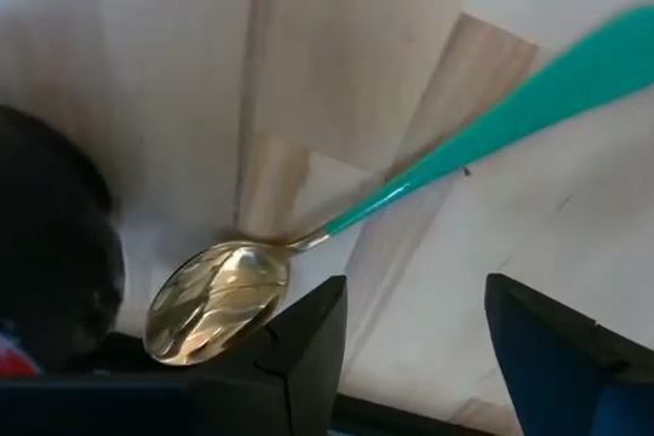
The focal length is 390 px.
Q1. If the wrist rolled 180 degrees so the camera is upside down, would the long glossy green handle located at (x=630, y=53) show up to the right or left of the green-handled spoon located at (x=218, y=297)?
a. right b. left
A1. b

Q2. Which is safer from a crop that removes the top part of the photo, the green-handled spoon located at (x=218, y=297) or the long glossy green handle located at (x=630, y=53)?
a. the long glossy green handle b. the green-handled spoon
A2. b

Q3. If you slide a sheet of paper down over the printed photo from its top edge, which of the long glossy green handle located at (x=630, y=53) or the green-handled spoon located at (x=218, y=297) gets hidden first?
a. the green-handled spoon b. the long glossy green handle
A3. b

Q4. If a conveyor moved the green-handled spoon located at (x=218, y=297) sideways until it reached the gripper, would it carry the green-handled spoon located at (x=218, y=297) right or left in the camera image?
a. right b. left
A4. a

